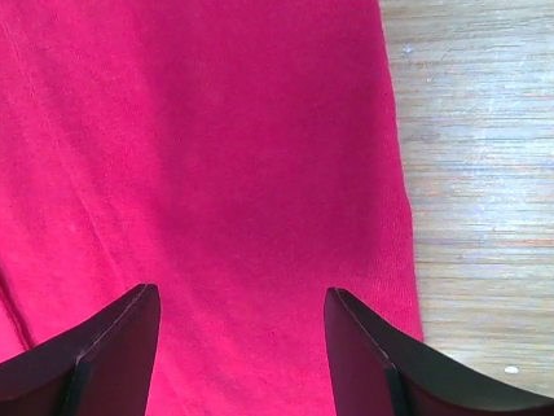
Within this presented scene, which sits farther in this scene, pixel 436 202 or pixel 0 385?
pixel 436 202

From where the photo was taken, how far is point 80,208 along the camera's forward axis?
0.174m

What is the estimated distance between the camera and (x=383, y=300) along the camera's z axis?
0.171 metres

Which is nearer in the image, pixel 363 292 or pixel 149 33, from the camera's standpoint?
pixel 149 33

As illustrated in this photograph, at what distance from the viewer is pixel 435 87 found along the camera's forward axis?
147mm

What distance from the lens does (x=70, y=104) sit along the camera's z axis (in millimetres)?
159

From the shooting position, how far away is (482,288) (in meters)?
0.168

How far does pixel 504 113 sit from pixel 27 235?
16.4 cm

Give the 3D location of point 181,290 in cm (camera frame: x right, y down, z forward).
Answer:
(-3.4, 3.0, 17.9)

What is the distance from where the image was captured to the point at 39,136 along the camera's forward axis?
16.6 cm

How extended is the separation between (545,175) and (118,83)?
13.0cm

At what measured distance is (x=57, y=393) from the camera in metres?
0.070

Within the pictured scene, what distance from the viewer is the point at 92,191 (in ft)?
0.554

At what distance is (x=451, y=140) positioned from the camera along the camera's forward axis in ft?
0.500

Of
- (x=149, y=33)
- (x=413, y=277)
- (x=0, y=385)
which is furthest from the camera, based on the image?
(x=413, y=277)

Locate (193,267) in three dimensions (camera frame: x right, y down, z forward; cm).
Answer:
(-2.9, 2.1, 17.5)

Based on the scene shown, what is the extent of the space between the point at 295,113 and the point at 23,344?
146mm

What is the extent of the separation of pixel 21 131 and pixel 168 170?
0.172 feet

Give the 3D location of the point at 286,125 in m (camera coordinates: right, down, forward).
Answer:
(0.003, -0.025, 0.154)

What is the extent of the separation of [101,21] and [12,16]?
1.14 inches

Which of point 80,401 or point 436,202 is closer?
point 80,401

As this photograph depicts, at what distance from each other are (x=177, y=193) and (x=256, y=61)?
4.9 cm

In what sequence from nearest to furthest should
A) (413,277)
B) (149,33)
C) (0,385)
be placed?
(0,385), (149,33), (413,277)
